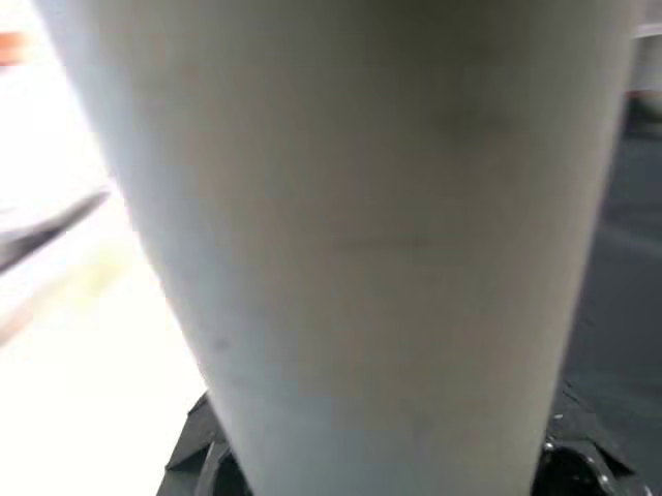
Is the point at (194,318) less than 4 cm out from the lens? Yes or no?
Answer:
No.
Depth to the point at (69,319), please. Use centimeters.
Answer:
30.4 cm.
How far off is the point at (206,427) from whoever took this picture? Use centimeters.
Answer:
7.1 cm.
What distance is the point at (398,341) from the camera at? Use centimeters.
Answer:
5.2 cm.
How far away does the point at (377,130) sit from the point where this was shot? Use centimeters.
Answer:
4.2 cm.
what depth is the point at (408,78) at
Use centimeters.
Answer:
4.1 cm.
